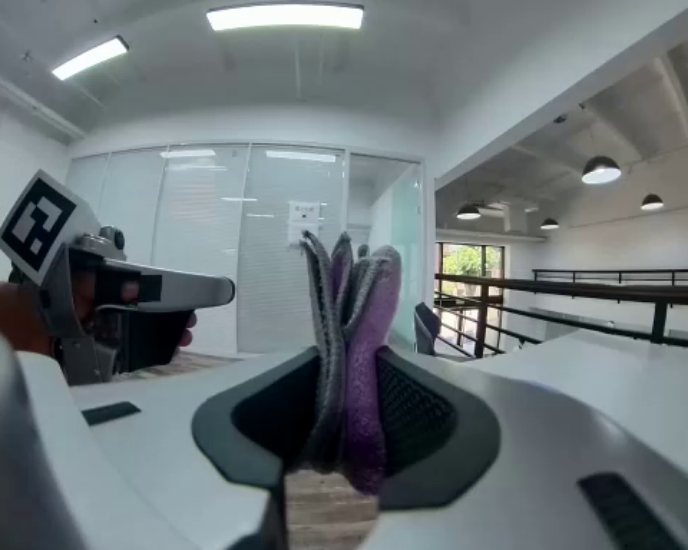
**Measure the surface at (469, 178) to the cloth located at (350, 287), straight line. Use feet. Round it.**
21

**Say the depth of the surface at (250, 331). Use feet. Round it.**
8

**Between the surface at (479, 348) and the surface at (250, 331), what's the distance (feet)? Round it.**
8

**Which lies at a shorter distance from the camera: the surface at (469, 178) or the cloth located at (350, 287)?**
cloth located at (350, 287)

